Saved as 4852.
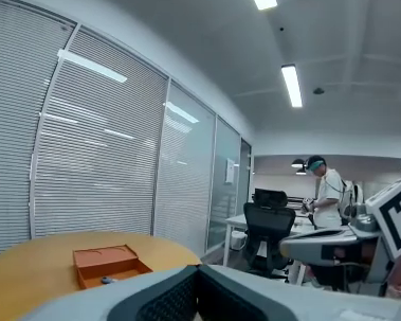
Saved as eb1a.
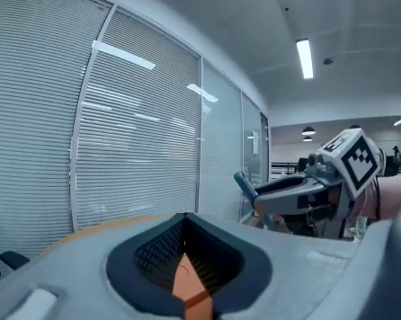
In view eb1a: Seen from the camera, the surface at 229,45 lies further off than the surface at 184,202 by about 0.7 metres.
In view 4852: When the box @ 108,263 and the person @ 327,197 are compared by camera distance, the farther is the person.
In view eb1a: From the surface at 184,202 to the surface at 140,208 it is 0.5 metres.
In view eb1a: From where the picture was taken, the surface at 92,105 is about 0.7 metres away.
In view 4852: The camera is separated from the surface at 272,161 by 4.9 metres.
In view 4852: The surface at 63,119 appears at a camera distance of 1.0 metres.
